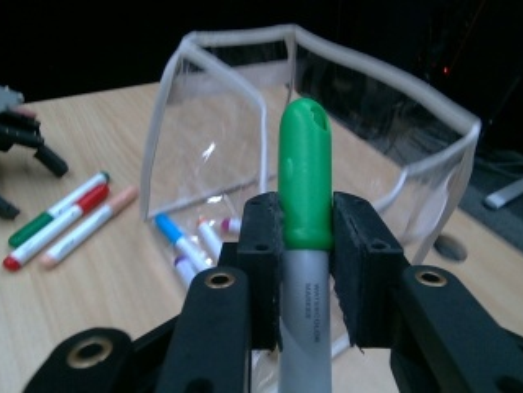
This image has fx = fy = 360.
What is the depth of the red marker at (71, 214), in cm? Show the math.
Actual size ≈ 13.3 cm
Edges: (6, 268), (107, 185)
Apparent size = √((107 - 6)² + (268 - 185)²) = 131 px
Depth = focal length × actual size / apparent size = 360 × 13.3 / 131 = 36.5 cm
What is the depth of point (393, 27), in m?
1.51
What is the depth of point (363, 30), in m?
1.53
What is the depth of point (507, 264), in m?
0.46
